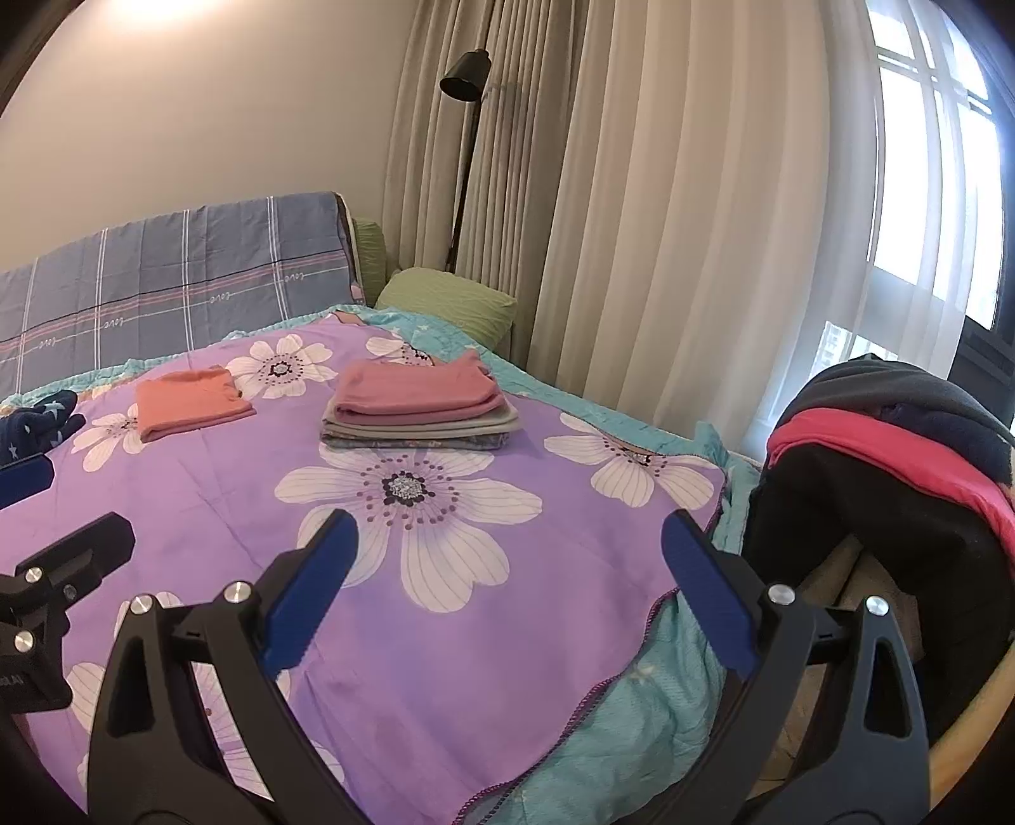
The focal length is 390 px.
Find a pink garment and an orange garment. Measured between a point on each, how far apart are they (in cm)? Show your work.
Pink garment: pixel (382, 391), depth ≈ 45.4 cm
Orange garment: pixel (191, 399), depth ≈ 47.9 cm
Gap across the image ≈ 36.3 cm
Depth gap = 47.9 - 45.4 = 2.5 cm
Straight-line distance = √(gap across the image² + depth gap²) = √(36.3² + 2.5²) = 36.4 cm
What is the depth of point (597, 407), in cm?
66.6
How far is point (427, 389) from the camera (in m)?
0.466
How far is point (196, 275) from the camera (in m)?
0.847
